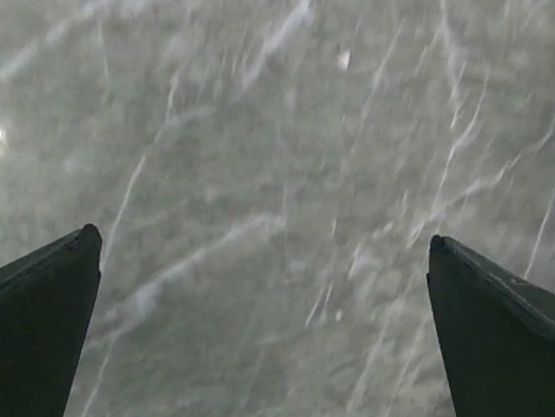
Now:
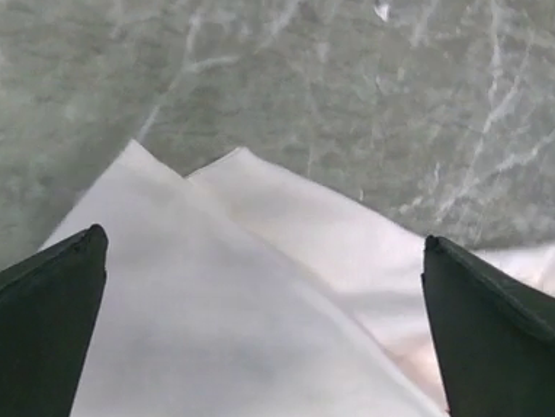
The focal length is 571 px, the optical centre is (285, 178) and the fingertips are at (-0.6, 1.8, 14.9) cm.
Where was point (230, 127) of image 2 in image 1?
[209, 170]
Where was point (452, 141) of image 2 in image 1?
[418, 171]
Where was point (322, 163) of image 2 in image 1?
[296, 197]
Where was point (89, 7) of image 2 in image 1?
[82, 77]
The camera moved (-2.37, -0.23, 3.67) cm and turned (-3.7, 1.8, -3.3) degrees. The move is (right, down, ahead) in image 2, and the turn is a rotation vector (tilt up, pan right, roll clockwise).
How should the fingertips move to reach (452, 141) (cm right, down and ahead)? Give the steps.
Match in image 1: (418, 171)
Lens distortion: small
Corrected for the turn = (418, 171) rotated by (3.7, -1.8, 3.3) degrees = (401, 141)
Shift in x = 401 − 452 = -51 px
Pixels from centre = 401 − 285 = 116 px
Depth = (focal length × move right − pixels from centre × move ahead) / shift = (571 × (-2.37) − 116 × 3.67) / (-51) = (-1353.27 − 425.72) / (-51) = -1778.99 / (-51) = 34.9 cm
Right of the camera = (x − centre x) × depth / focal length = (452 − 285) × 34.9 / 571 = 10.2 cm
Down from the camera = (y − centre y) × depth / focal length = (141 − 178) × 34.9 / 571 = -2.3 cm
From the fingertips = (right, down, depth) − fingertips = (10.2, -2.3, 34.9) − (-0.6, 1.8, 14.9) = (10.8, -4.1, 20.0) cm
Would the fingertips close on that exact spot? no
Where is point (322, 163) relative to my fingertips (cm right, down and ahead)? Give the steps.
Match in image 1: (296, 197)
Lens distortion: small
Corrected for the turn = (296, 197) rotated by (3.7, -1.8, 3.3) degrees = (278, 160)
Shift in x = 278 − 322 = -44 px
Pixels from centre = 278 − 285 = -7 px
Depth = (focal length × move right − pixels from centre × move ahead) / shift = (571 × (-2.37) − (-7) × 3.67) / (-44) = (-1353.27 − (-25.69)) / (-44) = -1327.58 / (-44) = 30.2 cm
Right of the camera = (x − centre x) × depth / focal length = (322 − 285) × 30.2 / 571 = 2.0 cm
Down from the camera = (y − centre y) × depth / focal length = (163 − 178) × 30.2 / 571 = -0.8 cm
From the fingertips = (right, down, depth) − fingertips = (2.0, -0.8, 30.2) − (-0.6, 1.8, 14.9) = (2.6, -2.6, 15.3) cm
Would the fingertips close on that exact spot? no
